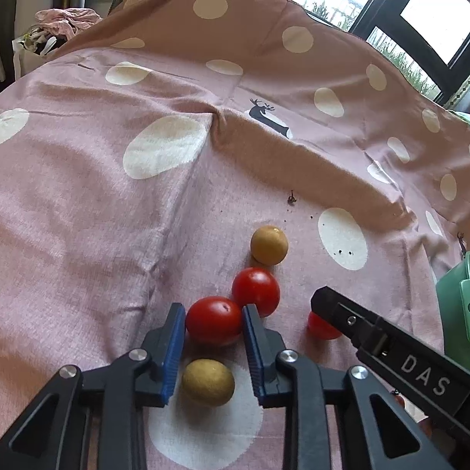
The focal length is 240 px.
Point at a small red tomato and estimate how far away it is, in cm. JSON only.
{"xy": [255, 285], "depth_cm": 13.0}
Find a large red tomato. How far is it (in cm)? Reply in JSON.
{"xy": [319, 329], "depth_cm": 13.7}
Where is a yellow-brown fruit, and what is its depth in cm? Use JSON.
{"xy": [208, 383], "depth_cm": 9.9}
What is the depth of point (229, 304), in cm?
11.9
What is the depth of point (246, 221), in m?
0.18
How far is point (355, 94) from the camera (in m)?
0.34
